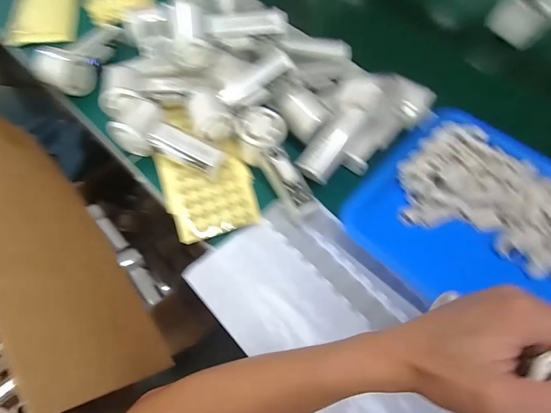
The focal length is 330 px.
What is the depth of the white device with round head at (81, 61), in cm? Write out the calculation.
Edge pixels: (106, 24), (70, 96)
Physical size ≈ 12.9 cm
Size in the image = √((106 − 70)² + (96 − 24)²) = 80 px
Distance from the camera = focal length × physical size / size in the image = 330 × 12.9 / 80 = 53.2 cm
